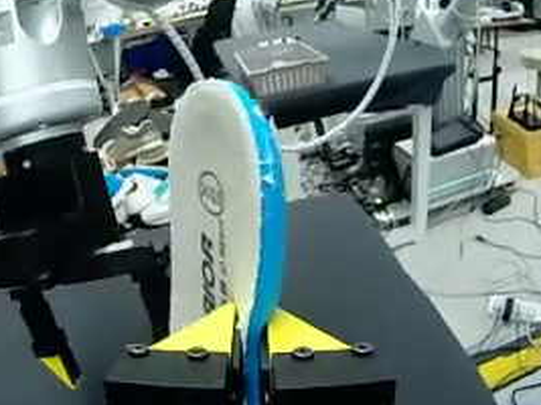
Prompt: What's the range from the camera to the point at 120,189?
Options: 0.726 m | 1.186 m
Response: 1.186 m

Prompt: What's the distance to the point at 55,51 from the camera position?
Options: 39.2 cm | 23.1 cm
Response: 23.1 cm

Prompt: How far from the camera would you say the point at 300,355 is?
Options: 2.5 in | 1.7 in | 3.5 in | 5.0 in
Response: 3.5 in

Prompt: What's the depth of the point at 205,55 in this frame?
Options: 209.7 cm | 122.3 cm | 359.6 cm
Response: 359.6 cm

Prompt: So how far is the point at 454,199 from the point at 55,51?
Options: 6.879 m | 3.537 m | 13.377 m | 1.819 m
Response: 1.819 m

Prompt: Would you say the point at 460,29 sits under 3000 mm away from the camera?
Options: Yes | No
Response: Yes

